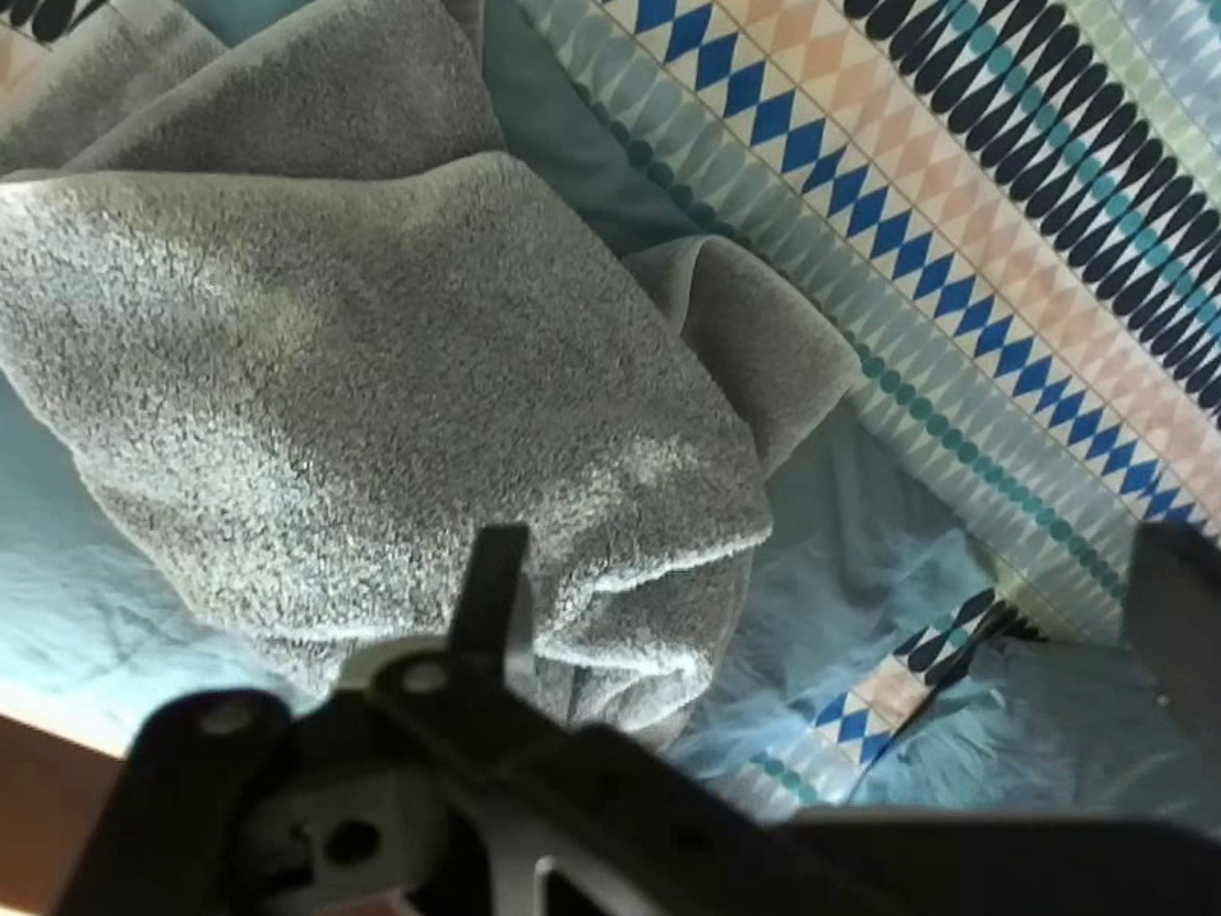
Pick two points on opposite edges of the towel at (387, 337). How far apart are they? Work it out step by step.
Real size ~ 43.2 cm
Edge pixels: (86, 20), (710, 678)
Size in pixels = sqrt((710 - 86)**2 + (678 - 20)**2) = 907 px
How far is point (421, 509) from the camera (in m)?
0.458
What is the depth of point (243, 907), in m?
0.095
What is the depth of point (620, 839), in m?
0.084
